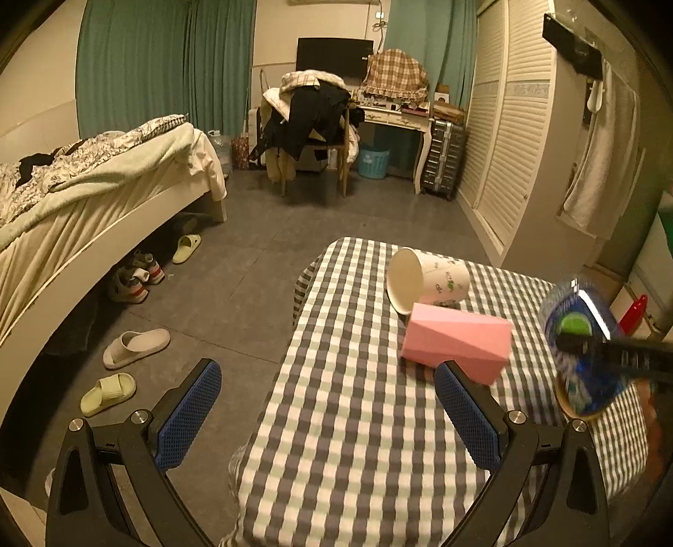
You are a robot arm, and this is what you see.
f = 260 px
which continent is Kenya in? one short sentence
Kenya is in Africa.
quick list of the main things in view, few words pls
bed, slippers, sneakers, desk, chair with clothes, monitor, suitcase, wardrobe, table, cup
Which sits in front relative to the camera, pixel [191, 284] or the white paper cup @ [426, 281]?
the white paper cup @ [426, 281]
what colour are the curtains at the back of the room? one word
Green
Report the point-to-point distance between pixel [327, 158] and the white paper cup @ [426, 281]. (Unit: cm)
224.4 cm
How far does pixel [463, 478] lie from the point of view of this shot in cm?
13.9 cm
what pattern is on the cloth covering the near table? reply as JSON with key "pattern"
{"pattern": "checkered"}
